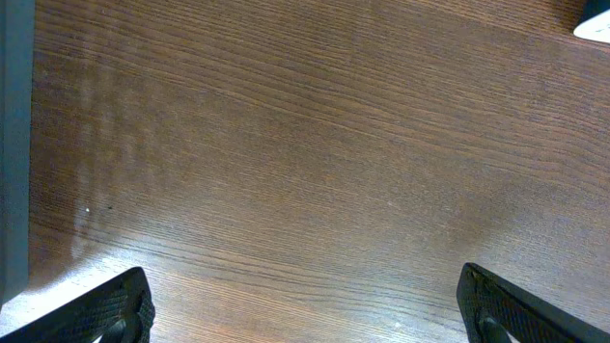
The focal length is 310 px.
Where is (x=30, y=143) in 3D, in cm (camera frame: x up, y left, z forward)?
(2.6, 24.8, 28.1)

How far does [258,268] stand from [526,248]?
0.805 ft

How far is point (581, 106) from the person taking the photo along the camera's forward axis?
0.821 ft

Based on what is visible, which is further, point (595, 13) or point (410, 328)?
point (410, 328)

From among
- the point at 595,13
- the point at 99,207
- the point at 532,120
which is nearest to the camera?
the point at 595,13

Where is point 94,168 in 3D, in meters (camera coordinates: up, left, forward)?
(0.003, 0.192, 0.284)

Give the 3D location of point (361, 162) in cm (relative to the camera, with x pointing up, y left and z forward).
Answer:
(0.8, -4.8, 27.0)

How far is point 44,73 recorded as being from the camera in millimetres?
267

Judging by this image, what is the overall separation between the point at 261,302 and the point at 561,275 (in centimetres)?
28.0

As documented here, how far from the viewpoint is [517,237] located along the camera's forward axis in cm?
27.6

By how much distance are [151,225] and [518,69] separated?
0.34 metres

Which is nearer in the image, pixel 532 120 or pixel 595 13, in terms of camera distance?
pixel 595 13

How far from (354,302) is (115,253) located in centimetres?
23.6

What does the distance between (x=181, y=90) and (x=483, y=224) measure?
0.29 meters

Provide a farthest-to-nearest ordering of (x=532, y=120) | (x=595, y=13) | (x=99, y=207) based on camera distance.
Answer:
(x=99, y=207) → (x=532, y=120) → (x=595, y=13)

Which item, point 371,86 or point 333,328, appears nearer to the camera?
point 371,86

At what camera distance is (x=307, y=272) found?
0.967 feet

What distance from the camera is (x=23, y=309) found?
0.32m

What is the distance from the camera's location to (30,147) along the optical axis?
28.2cm

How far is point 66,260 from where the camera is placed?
1.005 feet

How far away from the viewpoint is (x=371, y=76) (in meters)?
0.25

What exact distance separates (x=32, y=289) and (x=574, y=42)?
540 mm

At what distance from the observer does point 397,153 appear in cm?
26.6
